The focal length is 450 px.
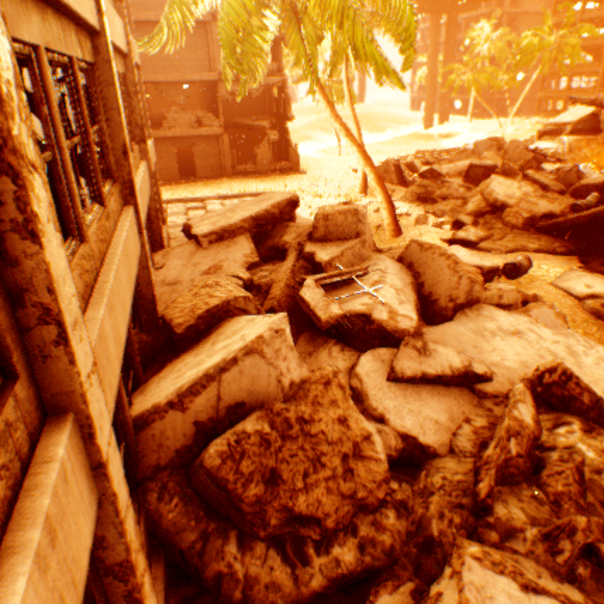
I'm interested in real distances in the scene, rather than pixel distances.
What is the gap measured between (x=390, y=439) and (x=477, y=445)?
4.02 feet

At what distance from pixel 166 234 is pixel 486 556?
14488mm

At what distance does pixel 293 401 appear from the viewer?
5094 mm

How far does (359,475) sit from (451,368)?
254 centimetres

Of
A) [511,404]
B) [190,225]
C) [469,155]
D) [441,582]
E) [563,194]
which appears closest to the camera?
[441,582]

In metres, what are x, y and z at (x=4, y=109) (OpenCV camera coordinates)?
(-1.26, -0.82, 1.94)

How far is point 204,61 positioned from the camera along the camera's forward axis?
26.7m

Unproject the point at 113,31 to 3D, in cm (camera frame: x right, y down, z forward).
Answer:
(-315, -455, 751)

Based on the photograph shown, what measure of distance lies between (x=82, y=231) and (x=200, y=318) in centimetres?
270

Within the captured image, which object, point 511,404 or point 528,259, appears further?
point 528,259

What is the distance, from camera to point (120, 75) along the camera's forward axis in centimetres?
900

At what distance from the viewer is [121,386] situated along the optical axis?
480 centimetres

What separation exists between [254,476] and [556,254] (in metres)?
13.3

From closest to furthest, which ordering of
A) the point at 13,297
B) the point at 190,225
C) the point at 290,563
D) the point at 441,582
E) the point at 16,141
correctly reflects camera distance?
the point at 16,141 < the point at 13,297 < the point at 441,582 < the point at 290,563 < the point at 190,225

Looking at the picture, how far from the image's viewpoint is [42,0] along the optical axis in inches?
144

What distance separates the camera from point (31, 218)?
2137mm

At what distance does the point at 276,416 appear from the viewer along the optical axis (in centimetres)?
493

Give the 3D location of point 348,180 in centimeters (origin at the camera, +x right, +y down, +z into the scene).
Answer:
(309, -792, 2882)

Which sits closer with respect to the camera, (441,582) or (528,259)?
(441,582)

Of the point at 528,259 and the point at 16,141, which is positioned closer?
the point at 16,141

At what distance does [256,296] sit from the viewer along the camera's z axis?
8941 millimetres

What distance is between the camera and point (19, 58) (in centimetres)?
313

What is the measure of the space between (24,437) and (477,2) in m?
79.4
